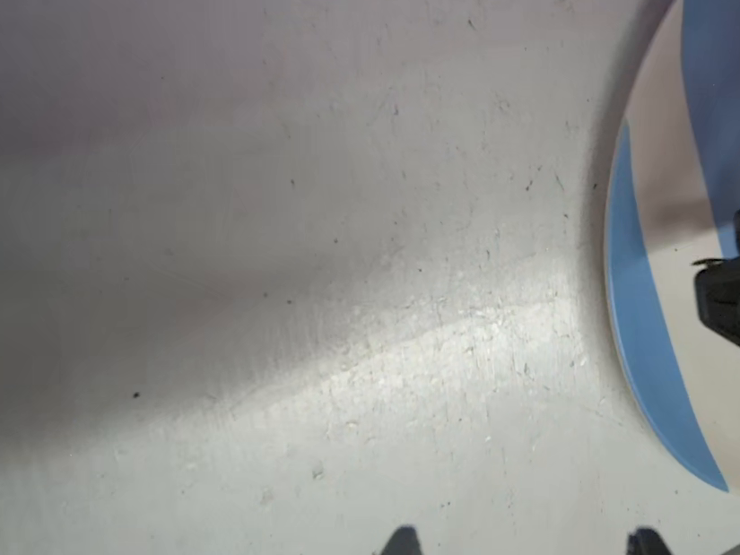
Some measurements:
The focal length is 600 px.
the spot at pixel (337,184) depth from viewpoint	0.151 meters
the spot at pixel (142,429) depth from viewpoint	0.155 meters
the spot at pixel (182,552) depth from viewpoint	0.164 meters
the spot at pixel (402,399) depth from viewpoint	0.168 meters
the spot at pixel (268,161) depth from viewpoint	0.147 meters
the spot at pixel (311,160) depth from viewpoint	0.149 meters
